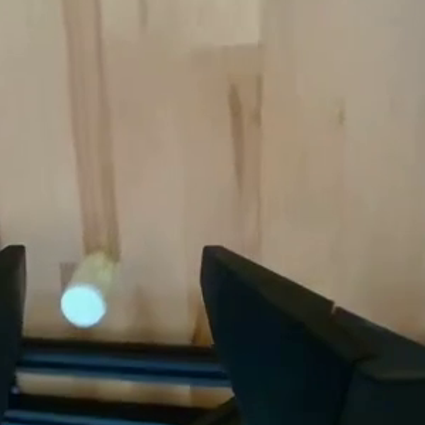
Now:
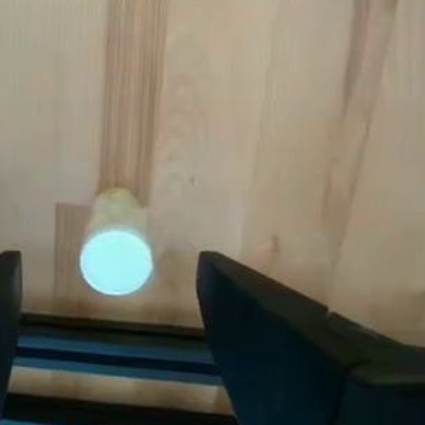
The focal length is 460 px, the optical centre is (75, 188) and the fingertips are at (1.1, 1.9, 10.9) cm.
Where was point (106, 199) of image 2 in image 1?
[92, 257]
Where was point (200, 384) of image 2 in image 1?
[179, 385]
